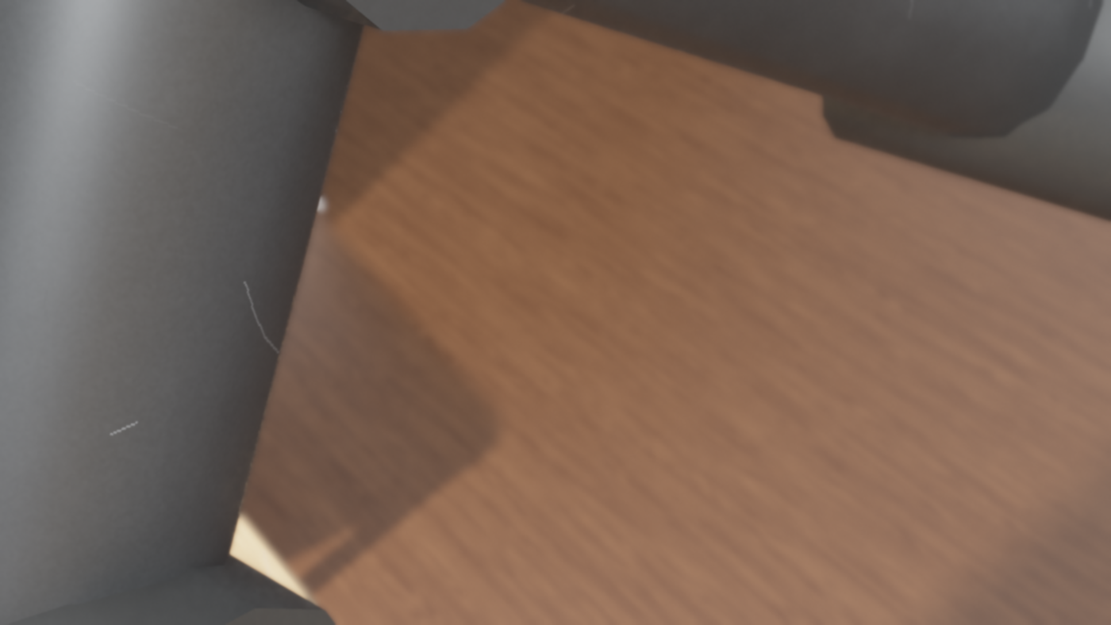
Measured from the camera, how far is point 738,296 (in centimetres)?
191.6

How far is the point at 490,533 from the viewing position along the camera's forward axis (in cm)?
160.0

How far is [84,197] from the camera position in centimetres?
15.0

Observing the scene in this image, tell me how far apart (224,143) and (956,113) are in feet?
0.617

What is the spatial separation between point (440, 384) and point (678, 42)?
5.202ft

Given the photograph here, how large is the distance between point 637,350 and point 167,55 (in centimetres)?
169.9

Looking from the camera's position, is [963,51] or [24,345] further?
[963,51]

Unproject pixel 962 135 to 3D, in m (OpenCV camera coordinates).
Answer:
(0.099, -0.043, 0.313)

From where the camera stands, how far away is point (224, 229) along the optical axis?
0.526 feet

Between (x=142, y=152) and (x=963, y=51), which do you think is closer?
(x=142, y=152)

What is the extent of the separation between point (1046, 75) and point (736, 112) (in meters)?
2.037

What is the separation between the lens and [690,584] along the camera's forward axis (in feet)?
5.017

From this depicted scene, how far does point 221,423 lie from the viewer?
0.563 ft

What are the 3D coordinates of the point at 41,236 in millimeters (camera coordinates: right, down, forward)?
(-60, -9, 150)

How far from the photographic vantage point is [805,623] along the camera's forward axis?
1.481 metres

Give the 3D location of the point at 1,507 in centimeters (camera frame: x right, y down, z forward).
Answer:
(-6.8, 2.4, 15.8)

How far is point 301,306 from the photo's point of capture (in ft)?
6.371

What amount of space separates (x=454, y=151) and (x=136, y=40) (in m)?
2.106

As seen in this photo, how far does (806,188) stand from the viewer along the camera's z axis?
2.110 m

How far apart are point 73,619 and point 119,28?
0.074 meters
